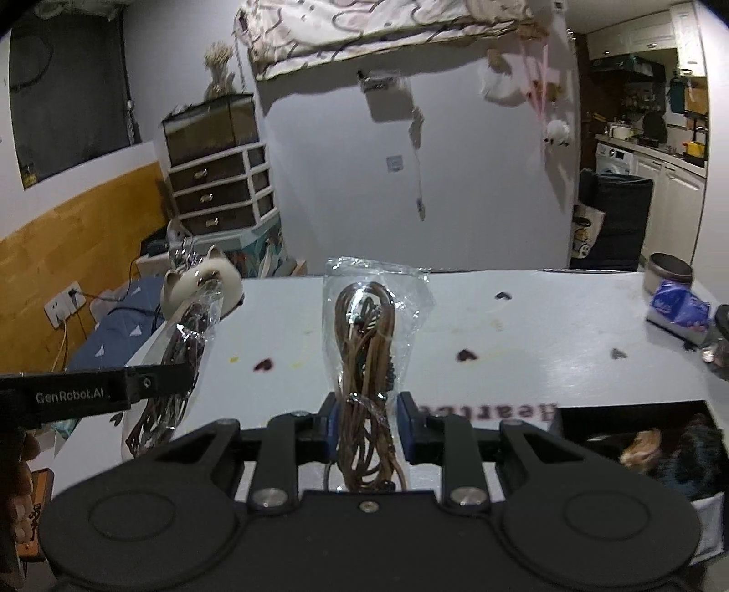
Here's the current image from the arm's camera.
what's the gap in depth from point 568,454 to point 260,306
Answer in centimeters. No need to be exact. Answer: Approximately 56 centimeters.
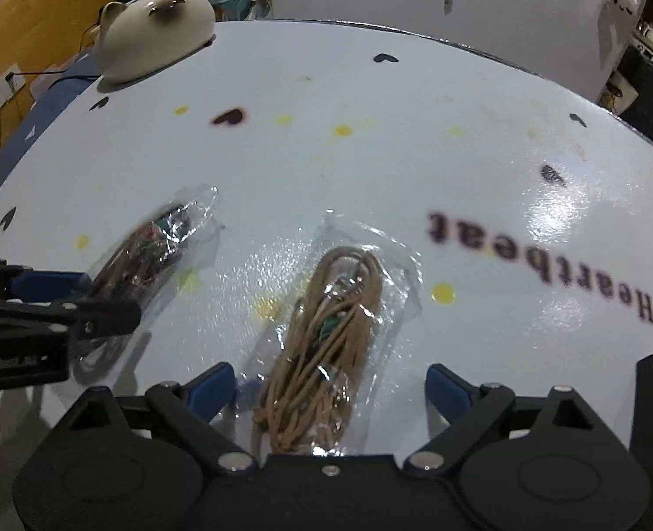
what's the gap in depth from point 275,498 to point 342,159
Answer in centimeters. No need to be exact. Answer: Approximately 18 centimeters.
